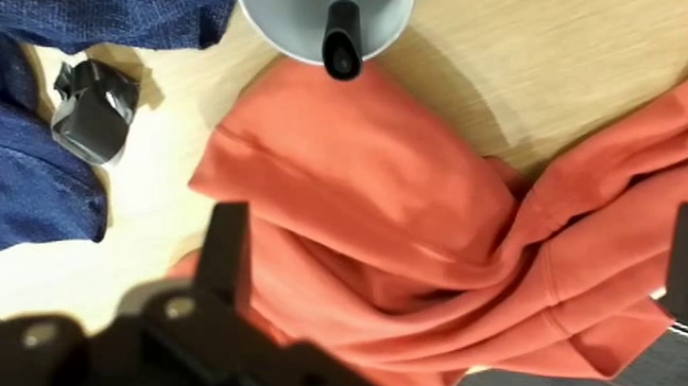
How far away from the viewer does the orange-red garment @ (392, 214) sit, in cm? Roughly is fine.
It's about 54 cm away.
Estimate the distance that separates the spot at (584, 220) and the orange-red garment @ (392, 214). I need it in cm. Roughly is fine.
About 13 cm.
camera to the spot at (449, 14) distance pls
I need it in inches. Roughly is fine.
It's roughly 20 in from the lens.
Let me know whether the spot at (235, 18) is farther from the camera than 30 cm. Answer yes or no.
yes
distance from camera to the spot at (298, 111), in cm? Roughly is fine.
Approximately 52 cm.
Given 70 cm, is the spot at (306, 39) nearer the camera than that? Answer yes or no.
yes
